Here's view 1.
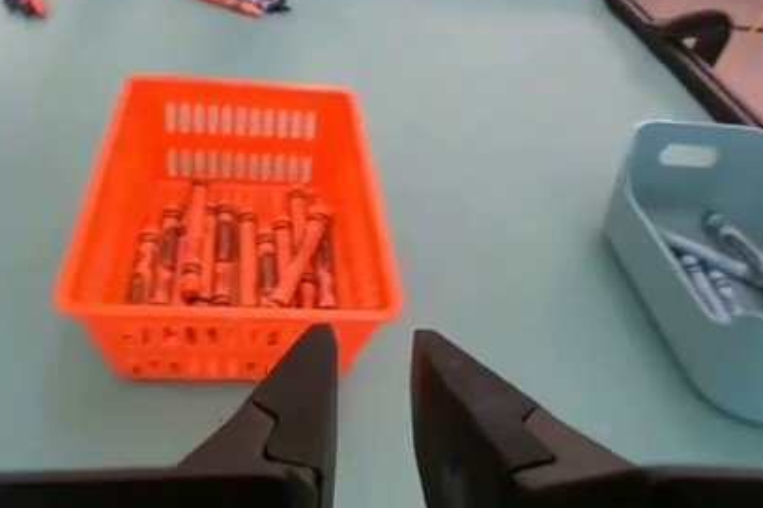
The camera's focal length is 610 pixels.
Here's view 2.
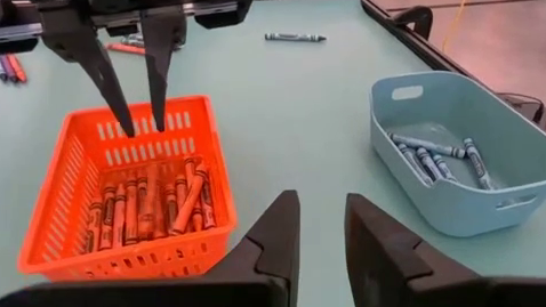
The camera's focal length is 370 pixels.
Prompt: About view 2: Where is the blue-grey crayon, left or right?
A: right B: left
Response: A

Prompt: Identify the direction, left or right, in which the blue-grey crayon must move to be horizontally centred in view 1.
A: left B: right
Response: A

